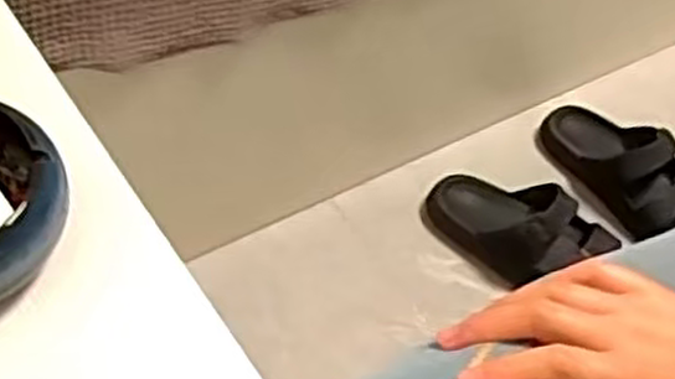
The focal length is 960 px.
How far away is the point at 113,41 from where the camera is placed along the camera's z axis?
2.776 ft

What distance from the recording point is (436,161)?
4.401 ft

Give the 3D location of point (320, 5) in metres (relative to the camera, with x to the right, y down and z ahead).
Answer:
(-0.017, -0.184, 0.969)

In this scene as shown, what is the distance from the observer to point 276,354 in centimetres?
106.7

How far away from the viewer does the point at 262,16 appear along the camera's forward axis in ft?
3.057

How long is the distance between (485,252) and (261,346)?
30.7cm

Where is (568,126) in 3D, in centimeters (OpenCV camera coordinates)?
(31.9, -8.6, 134.4)

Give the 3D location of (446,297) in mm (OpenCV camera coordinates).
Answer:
(130, 131, 1158)

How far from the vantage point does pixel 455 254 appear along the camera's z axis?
3.953ft

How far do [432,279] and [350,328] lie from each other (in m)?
0.131

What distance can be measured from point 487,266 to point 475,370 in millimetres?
770

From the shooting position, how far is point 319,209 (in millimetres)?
1235

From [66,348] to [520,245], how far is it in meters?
0.666

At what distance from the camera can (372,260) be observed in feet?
3.916

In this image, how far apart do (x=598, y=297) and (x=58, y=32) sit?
537 mm

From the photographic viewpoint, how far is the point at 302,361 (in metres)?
1.064

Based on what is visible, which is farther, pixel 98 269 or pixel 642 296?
pixel 98 269

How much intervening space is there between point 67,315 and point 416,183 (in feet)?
2.308

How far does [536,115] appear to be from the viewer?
140.0 centimetres
